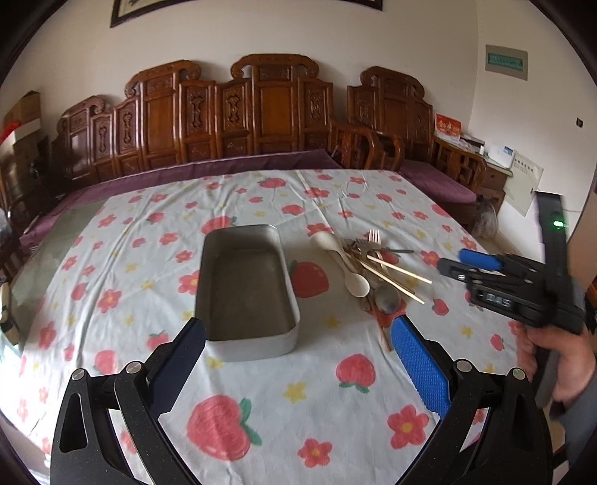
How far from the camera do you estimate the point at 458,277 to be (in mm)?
190

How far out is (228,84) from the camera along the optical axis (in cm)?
102.2

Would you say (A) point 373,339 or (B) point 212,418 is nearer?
(B) point 212,418

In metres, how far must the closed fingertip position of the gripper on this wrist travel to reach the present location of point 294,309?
0.144

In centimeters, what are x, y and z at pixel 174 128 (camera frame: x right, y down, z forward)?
(-72.6, -74.0, 106.4)

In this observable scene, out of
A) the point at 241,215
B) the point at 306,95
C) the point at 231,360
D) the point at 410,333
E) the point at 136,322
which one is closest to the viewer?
the point at 410,333

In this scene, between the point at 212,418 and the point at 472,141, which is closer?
the point at 212,418

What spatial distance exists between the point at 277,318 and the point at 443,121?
1.889 m

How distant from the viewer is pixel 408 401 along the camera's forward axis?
0.212 metres

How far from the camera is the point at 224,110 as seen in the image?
1092 millimetres

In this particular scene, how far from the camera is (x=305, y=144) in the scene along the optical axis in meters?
1.279

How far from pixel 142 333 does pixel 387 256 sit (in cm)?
44.0

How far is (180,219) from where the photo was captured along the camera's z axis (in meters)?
0.489

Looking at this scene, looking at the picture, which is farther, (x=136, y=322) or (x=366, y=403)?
(x=136, y=322)

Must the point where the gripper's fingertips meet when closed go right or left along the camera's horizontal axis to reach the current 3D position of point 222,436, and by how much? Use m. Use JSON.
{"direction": "left", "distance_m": 0.081}

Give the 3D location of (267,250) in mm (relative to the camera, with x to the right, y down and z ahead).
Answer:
(-54, -7, 406)

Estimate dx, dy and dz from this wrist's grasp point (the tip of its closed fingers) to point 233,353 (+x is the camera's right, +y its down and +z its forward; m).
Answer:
(-0.073, 0.078, 0.105)

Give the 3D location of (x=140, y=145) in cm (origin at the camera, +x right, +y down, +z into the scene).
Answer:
(-96.5, -66.7, 104.9)

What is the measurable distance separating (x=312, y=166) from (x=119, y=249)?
36.32 inches

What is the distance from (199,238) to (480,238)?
1922 millimetres

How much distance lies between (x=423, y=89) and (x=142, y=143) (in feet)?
6.348

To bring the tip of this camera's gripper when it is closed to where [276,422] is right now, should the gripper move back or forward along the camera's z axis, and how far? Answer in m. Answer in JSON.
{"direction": "forward", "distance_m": 0.067}

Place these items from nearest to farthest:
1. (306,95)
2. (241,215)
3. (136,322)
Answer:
(136,322) → (241,215) → (306,95)

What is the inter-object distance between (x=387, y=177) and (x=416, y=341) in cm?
77.5

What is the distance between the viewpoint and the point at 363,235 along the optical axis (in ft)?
1.514

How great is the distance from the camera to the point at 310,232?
46.2 centimetres

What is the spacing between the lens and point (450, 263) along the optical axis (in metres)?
0.203
